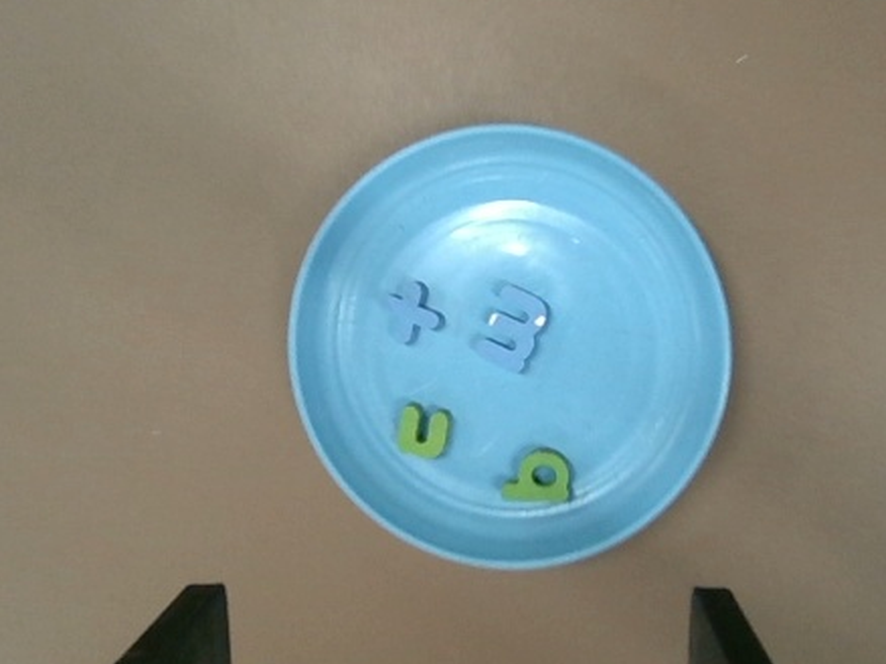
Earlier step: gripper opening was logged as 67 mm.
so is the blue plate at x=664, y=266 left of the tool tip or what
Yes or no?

No

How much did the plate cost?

Can't tell from the photo.

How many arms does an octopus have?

Eight

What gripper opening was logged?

67 mm

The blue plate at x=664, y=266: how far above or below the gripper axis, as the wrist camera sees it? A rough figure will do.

Up by 8 cm

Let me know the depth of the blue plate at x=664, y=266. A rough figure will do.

35 cm

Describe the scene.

A round blue plate sits on a plain brown surface, seen from above. On it are four small letter-like pieces, two green and two bluish-purple. Two dark gripper tips show at the bottom edge.

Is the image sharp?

No, it's slightly soft.

